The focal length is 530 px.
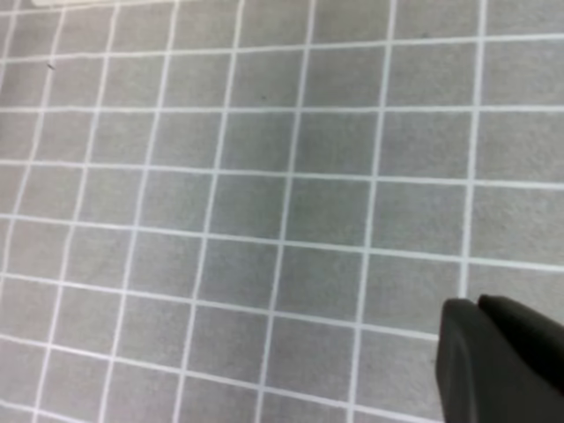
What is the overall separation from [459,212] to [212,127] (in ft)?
0.494

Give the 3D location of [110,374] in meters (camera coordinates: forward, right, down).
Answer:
(0.311, -0.093, 0.085)

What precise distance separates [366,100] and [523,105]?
78mm

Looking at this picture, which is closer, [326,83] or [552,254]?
[552,254]

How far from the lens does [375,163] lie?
286 millimetres

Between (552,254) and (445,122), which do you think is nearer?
(552,254)

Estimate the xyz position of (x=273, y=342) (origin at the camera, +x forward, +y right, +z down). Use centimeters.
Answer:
(28.4, 0.1, 6.1)

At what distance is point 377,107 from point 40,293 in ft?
0.769

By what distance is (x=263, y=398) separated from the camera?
0.279m

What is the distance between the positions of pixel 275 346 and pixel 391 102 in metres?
0.145

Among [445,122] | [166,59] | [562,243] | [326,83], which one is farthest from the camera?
[166,59]

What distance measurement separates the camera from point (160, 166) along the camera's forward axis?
33.0 centimetres

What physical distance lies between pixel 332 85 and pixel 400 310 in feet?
0.429

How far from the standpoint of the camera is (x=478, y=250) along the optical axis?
10.24 inches

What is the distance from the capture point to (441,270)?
0.264 meters

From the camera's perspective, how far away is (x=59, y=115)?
36.6cm

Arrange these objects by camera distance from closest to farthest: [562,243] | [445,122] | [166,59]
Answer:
[562,243], [445,122], [166,59]

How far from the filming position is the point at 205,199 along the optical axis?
12.41 inches

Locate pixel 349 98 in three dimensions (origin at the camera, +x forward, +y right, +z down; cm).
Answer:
(29.9, 4.3, -7.1)

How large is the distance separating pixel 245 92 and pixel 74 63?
13.3 cm

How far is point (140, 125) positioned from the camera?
34.2 centimetres

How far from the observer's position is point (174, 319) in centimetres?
30.5

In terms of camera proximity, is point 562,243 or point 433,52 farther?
point 433,52
